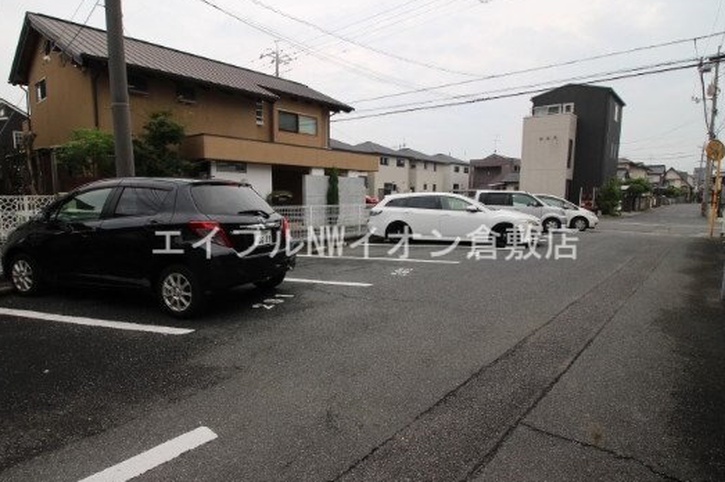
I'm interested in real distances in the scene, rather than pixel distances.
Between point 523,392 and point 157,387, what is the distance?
280 cm

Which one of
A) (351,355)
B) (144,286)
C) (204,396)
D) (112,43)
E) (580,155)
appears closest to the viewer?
(204,396)

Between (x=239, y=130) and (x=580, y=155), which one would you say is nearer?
(x=239, y=130)

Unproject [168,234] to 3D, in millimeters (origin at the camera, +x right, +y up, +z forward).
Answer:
(-2136, 70, 4856)

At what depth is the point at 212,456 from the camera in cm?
251

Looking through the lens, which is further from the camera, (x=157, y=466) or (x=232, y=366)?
(x=232, y=366)

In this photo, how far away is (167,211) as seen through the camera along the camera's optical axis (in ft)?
16.2

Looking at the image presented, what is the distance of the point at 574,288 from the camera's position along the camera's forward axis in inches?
259

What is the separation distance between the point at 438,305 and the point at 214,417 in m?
3.40

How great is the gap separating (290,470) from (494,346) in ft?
8.10

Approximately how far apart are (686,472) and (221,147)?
15453 mm

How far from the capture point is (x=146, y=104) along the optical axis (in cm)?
1528

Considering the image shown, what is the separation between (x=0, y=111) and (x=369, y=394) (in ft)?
114

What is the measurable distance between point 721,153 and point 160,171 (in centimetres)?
1781

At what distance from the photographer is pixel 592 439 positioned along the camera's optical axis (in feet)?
8.70

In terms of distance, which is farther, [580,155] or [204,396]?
[580,155]

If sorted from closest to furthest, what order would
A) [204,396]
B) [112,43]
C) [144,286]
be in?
1. [204,396]
2. [144,286]
3. [112,43]

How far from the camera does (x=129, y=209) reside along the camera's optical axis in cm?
521

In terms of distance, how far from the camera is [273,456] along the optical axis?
8.23 ft

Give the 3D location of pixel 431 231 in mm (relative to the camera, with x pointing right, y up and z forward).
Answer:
(1872, 245, 11727)

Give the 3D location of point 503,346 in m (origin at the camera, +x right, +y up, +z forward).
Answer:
(1.37, -1.02, 4.19)

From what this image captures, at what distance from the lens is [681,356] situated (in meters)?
3.98

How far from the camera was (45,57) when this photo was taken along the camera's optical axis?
15.9m
